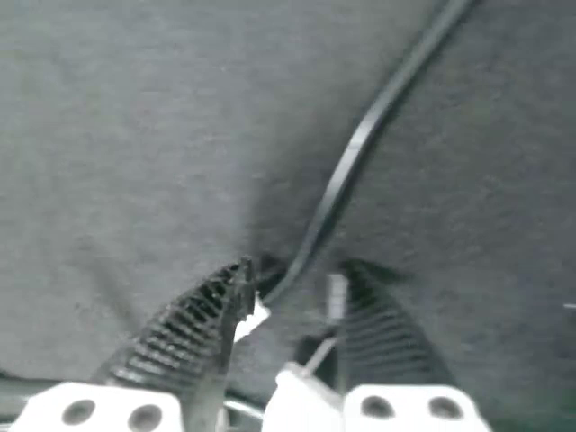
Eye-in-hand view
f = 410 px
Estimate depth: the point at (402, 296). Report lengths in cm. It's 12.6 cm away.
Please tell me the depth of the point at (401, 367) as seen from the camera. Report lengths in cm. Estimated at 8.7 cm.
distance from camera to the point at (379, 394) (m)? That's 0.076 m.
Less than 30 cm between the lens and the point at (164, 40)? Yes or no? Yes
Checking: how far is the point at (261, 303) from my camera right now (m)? Approximately 0.138 m.
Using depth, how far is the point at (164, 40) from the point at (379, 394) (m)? About 0.107 m apart.
